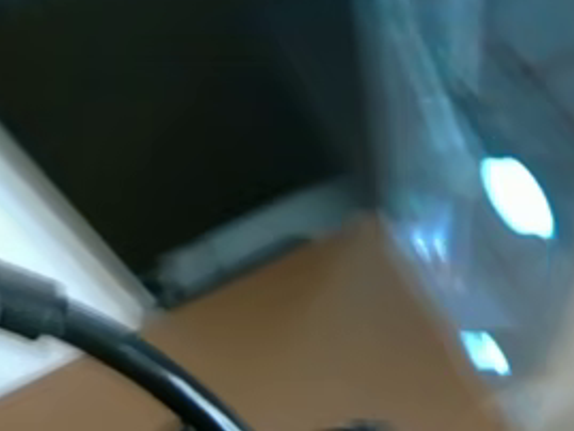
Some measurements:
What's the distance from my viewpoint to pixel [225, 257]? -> 108.2 centimeters
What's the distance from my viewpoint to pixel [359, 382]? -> 94.5 centimeters
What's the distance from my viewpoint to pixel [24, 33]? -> 67.1 centimeters
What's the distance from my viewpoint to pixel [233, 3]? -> 74.5 centimeters
